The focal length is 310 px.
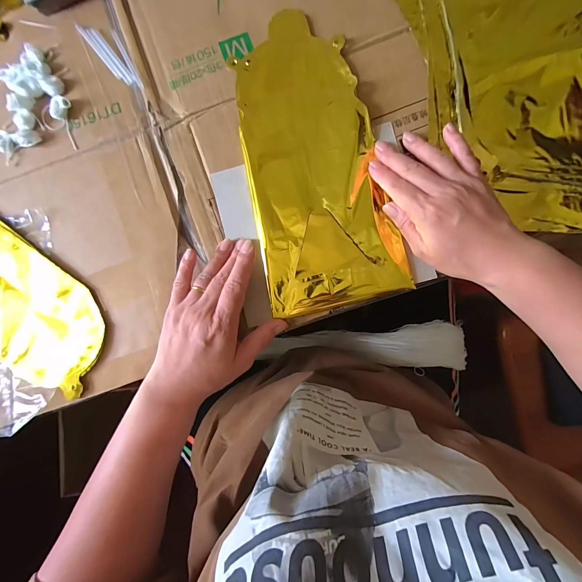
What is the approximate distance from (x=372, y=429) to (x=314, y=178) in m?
0.265

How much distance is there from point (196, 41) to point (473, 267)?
369 millimetres

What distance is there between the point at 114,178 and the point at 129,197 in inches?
1.05

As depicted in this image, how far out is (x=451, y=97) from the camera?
306 mm

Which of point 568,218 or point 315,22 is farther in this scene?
point 315,22

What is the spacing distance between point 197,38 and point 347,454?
45.2 cm

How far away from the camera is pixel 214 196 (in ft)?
1.054

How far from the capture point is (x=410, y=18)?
317 millimetres

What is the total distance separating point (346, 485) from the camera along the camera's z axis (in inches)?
8.12

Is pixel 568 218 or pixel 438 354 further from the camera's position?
pixel 438 354

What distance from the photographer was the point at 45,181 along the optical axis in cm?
33.3

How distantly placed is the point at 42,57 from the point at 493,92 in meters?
0.482

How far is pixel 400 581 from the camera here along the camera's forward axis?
0.165m

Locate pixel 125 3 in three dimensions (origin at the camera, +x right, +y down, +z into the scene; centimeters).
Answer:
(-18.8, -32.7, 34.7)

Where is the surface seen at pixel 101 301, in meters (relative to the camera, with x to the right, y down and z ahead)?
(-0.197, 0.011, 0.319)

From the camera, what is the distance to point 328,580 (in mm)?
161

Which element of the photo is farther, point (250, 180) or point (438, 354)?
point (438, 354)

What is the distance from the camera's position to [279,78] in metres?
0.320

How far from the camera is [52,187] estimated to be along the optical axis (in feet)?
1.089

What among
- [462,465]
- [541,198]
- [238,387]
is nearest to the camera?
[462,465]

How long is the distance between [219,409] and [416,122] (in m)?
0.436

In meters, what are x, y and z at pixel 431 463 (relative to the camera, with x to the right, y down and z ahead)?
(0.106, 0.130, 0.230)

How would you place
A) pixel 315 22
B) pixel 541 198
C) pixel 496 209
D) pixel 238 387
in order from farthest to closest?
pixel 238 387, pixel 315 22, pixel 541 198, pixel 496 209
